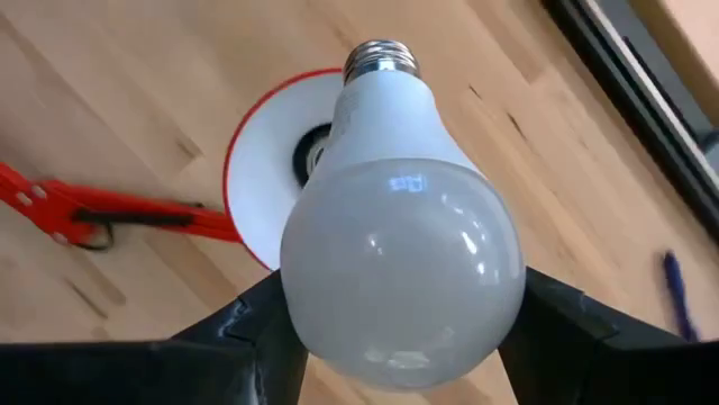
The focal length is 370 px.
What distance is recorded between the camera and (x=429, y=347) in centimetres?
6.8

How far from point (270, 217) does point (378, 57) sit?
11.5 cm

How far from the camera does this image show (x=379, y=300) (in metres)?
0.067

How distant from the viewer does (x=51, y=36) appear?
292mm

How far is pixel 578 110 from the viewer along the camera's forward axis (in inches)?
13.37

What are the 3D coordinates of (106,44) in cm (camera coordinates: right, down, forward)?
(-21.4, -13.1, 29.6)

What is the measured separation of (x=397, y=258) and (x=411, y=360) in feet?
0.068

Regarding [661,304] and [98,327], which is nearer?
[98,327]

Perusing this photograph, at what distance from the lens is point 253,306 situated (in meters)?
0.070

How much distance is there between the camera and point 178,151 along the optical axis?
1.008 ft

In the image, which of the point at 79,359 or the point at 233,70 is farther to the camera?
the point at 233,70

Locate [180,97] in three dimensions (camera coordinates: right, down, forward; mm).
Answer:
(-156, -90, 304)

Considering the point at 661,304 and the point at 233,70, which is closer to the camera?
the point at 233,70

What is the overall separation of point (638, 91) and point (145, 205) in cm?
44.3

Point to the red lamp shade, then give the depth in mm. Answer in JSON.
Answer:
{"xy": [264, 185], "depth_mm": 191}

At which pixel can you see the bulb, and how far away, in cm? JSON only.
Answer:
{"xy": [400, 243], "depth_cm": 6.5}

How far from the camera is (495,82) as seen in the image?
330mm

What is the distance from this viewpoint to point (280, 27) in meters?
0.309

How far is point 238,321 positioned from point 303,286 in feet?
0.043
